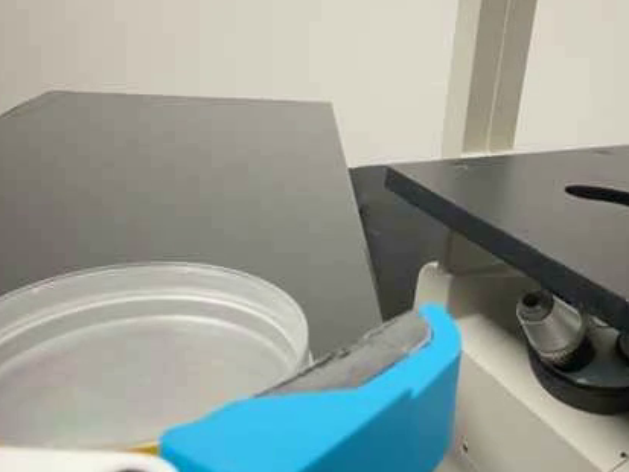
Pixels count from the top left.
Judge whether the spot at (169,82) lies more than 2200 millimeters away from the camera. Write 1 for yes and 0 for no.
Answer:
0
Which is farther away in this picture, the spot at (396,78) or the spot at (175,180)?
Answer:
the spot at (396,78)
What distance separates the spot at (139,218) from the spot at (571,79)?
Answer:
approx. 851 millimeters
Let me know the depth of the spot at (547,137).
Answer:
approx. 1029 millimeters
